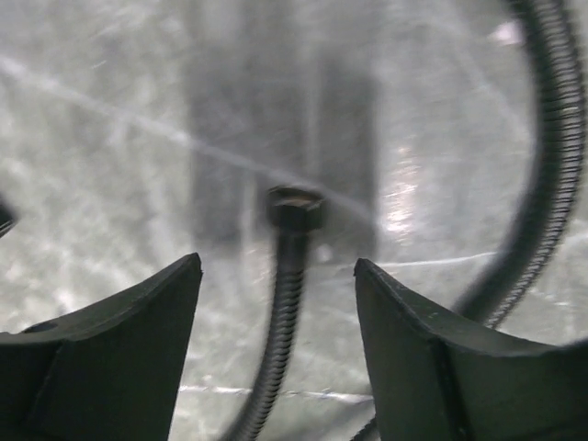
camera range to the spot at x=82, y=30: 5 inches
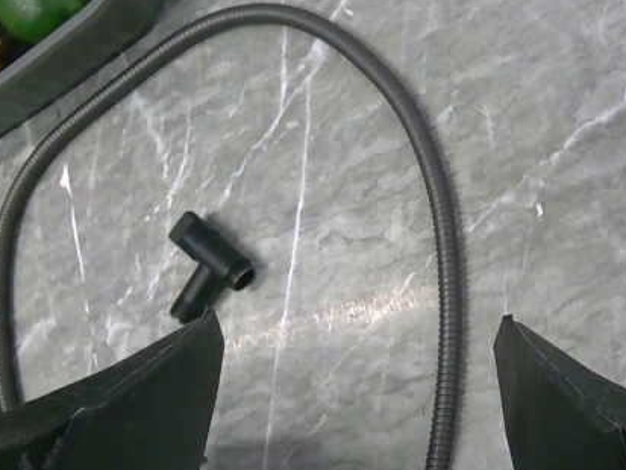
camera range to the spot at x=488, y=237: 14 inches
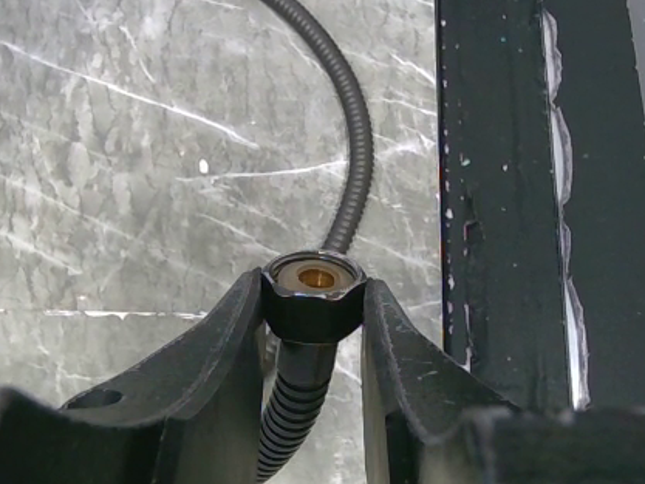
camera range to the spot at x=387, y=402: 3 inches
